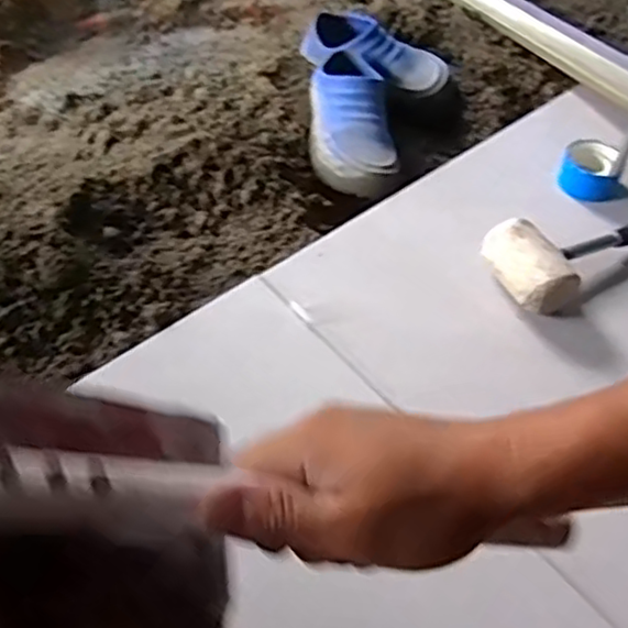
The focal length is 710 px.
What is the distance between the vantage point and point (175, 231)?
2.976ft

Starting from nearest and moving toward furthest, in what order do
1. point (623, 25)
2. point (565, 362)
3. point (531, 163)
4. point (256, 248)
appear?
point (565, 362) → point (256, 248) → point (531, 163) → point (623, 25)

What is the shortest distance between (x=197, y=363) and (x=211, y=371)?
17mm

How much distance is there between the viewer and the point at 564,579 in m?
0.64

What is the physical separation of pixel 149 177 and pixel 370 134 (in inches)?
12.06

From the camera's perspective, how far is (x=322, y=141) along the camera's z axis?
98.7 centimetres

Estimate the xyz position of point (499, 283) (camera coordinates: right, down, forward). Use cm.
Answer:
(21.6, -3.8, 84.7)

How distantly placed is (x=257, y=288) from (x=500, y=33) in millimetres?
670

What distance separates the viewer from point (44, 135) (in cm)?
111.5

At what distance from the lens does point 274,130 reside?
3.249 ft

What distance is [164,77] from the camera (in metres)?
1.20

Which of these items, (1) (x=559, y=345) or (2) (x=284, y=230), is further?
(2) (x=284, y=230)

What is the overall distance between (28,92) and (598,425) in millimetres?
1150

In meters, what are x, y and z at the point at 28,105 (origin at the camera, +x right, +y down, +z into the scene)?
(-0.485, -0.355, 1.162)

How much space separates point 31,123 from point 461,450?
105.4cm

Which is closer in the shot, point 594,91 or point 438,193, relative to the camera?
point 438,193

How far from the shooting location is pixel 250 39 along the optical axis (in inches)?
51.34

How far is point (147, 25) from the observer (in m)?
1.32

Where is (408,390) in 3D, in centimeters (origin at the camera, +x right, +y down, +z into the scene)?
(9.7, 7.8, 75.9)

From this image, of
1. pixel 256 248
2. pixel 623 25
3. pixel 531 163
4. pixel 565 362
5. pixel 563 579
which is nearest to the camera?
pixel 563 579

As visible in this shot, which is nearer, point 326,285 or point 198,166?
point 326,285

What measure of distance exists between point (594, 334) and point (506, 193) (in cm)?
24.1

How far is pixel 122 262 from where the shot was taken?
32.81 inches
